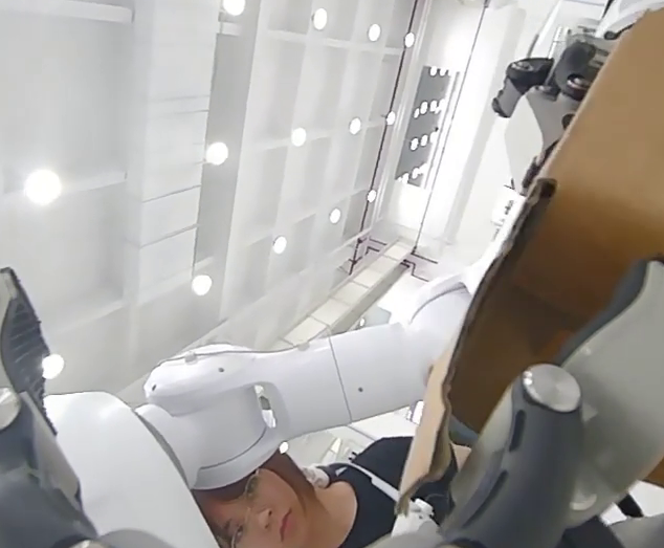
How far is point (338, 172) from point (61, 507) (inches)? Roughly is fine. 267 in
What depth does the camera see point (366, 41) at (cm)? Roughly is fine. 615 cm
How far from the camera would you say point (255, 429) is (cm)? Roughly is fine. 51 cm
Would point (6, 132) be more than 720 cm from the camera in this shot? no
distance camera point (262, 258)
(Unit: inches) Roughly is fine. 241 in
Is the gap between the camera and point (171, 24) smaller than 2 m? no
